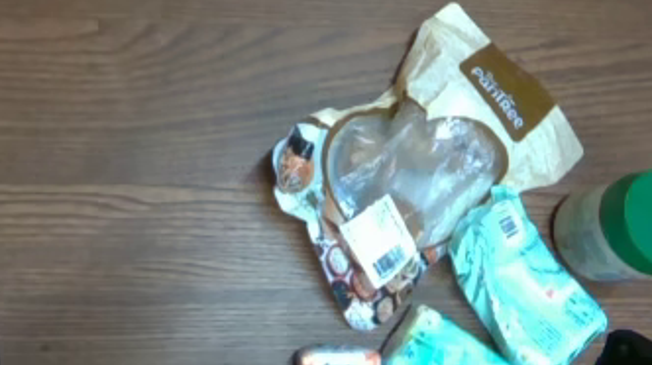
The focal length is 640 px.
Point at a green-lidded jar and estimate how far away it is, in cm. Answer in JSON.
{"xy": [637, 224], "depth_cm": 38.8}
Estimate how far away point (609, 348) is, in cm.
9.3
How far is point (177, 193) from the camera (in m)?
0.437
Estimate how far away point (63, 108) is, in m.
0.443
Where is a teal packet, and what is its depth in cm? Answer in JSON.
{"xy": [543, 316], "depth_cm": 42.1}
